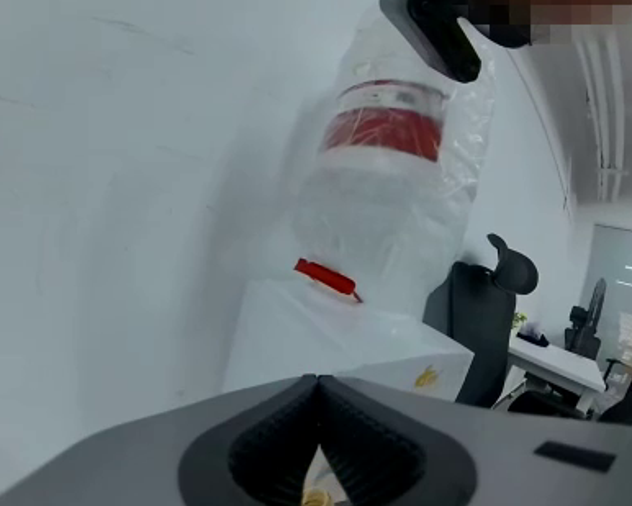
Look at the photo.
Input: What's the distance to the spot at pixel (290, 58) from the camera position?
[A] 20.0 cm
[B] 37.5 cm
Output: [B]
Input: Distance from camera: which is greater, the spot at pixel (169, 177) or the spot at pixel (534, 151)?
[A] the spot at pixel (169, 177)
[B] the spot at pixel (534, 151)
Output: [B]
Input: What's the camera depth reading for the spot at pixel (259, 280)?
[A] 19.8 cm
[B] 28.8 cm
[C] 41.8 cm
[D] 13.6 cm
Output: [C]
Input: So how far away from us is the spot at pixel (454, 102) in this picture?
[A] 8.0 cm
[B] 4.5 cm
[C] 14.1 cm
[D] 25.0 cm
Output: [D]
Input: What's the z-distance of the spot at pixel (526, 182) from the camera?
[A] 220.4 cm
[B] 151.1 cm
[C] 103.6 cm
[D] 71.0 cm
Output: [C]
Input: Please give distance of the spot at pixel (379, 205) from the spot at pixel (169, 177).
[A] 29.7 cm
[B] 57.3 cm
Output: [A]
